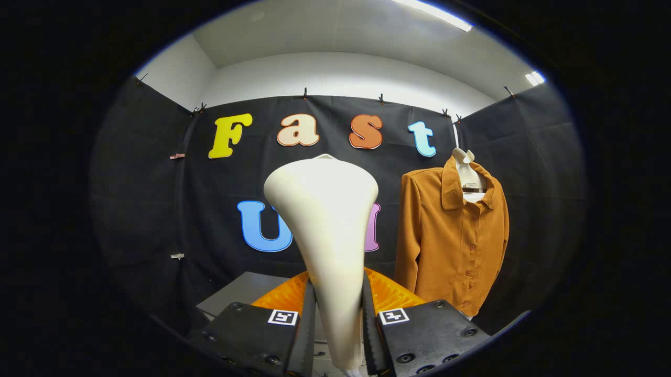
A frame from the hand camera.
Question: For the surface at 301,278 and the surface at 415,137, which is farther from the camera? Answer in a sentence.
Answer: Between the surface at 301,278 and the surface at 415,137, the more distant from the lens is the surface at 415,137.

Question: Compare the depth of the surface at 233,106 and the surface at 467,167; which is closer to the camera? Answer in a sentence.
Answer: In this photo, of the surface at 233,106 and the surface at 467,167, the one closer to the camera is the surface at 467,167.

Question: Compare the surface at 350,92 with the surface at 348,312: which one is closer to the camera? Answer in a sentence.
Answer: Of the surface at 350,92 and the surface at 348,312, the shallower in depth is the surface at 348,312.

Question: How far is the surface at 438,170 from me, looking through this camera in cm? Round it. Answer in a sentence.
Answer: The z-distance from the camera to the surface at 438,170 is 40 cm.

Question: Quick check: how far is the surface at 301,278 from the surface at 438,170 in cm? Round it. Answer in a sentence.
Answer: The straight-line distance between the surface at 301,278 and the surface at 438,170 is 43 cm.

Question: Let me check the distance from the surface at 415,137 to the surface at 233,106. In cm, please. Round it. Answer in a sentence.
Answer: Measured point to point, the surface at 415,137 and the surface at 233,106 are 122 cm apart.

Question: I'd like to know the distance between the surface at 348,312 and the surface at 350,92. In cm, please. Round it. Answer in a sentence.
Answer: Measured in 3D, the distance from the surface at 348,312 to the surface at 350,92 is 125 cm.

